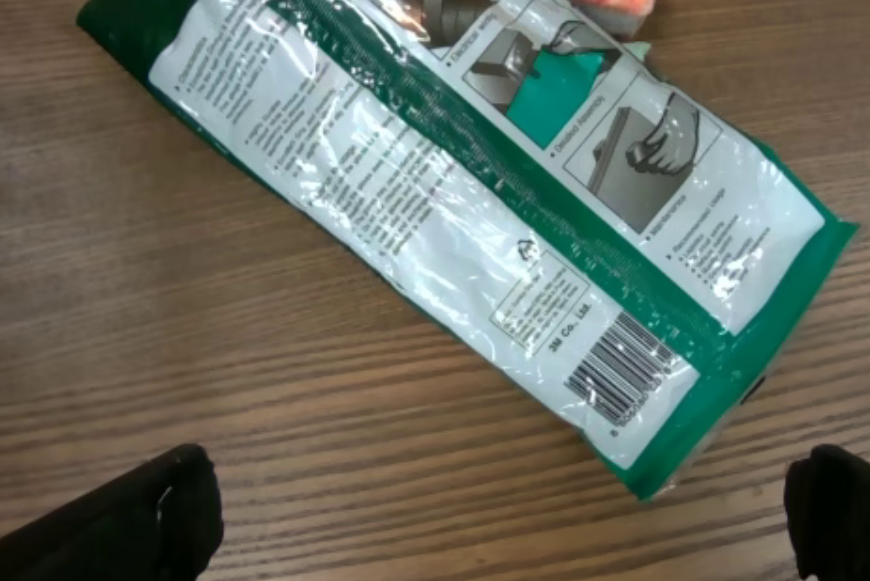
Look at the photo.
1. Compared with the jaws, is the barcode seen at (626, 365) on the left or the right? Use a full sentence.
To line up with the barcode seen at (626, 365), the gripper must shift right.
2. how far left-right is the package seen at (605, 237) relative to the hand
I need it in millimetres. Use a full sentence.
Measured left/right from the fingertips, the package seen at (605, 237) sits 35mm to the right.
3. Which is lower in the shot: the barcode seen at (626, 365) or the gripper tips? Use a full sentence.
In the shot, the gripper tips appear lower than the barcode seen at (626, 365).
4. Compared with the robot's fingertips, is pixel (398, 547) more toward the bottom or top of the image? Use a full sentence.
Pixel (398, 547) is closer to the bottom edge than the robot's fingertips.
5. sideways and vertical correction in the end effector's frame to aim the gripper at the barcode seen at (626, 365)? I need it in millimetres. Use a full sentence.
Aligning the claw with the barcode seen at (626, 365) in the end effector's frame takes 43mm to the right and 65mm down.
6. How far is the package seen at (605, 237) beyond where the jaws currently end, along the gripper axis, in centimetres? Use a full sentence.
Along where the gripper points, the separation between its tips and the package seen at (605, 237) is 13.5cm.
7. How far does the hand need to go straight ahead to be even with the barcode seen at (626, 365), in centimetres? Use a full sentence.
Along the gripper's pointing direction, the barcode seen at (626, 365) lies ahead of the fingertips by 12.0cm.
